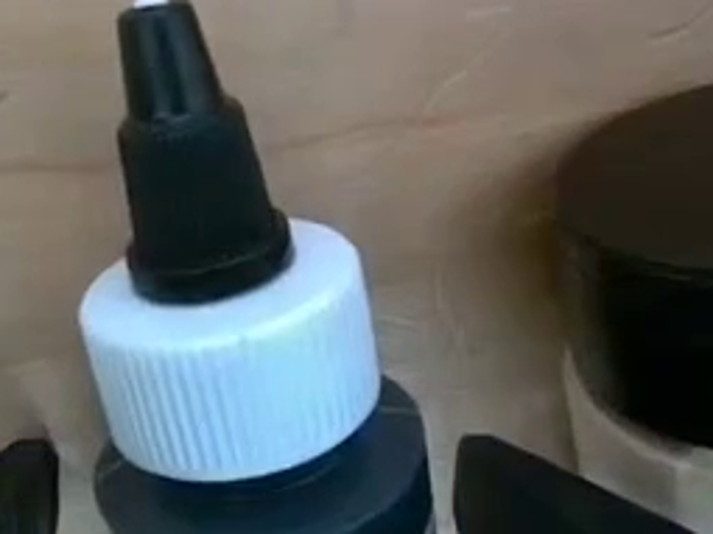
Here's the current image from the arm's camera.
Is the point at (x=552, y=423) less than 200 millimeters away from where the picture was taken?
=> yes
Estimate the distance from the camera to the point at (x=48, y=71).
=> It's roughly 88 millimeters from the lens.
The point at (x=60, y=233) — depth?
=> Looks like 93 millimeters.
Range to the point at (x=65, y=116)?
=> It's 90 millimeters away.
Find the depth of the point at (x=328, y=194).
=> 106 millimeters.
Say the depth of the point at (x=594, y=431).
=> It's roughly 112 millimeters from the lens.
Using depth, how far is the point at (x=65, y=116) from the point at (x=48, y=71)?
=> The distance is about 5 millimeters.
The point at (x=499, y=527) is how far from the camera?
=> The camera is 97 millimeters from the point at (x=499, y=527).
